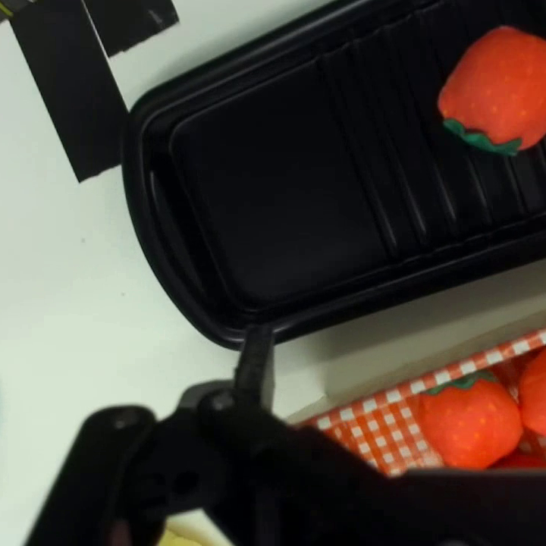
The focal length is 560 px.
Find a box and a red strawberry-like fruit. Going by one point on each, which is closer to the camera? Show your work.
Box: pixel (373, 427), depth ≈ 33.1 cm
Red strawberry-like fruit: pixel (504, 92), depth ≈ 23.8 cm
Depths: 23.8 < 33.1
Closer to the camera: red strawberry-like fruit
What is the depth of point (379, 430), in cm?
33.1
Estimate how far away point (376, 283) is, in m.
0.299
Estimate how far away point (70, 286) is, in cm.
36.1
